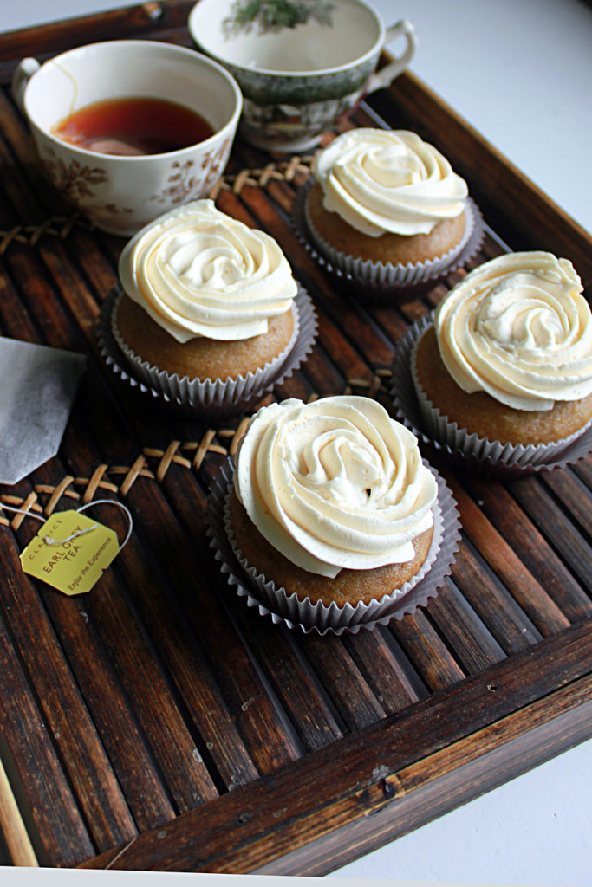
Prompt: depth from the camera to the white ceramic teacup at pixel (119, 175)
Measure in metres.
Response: Close to 0.444 metres.

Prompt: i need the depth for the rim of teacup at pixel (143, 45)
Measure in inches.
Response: The depth is 19.0 inches.

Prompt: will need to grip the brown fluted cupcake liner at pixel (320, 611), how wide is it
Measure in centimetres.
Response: My estimate is 7.1 centimetres.

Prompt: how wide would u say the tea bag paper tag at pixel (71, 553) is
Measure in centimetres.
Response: I'd say 2.7 centimetres.

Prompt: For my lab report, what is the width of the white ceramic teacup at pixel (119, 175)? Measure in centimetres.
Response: 8.3 centimetres wide.

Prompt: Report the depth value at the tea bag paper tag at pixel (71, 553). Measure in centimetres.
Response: Looks like 39.3 centimetres.

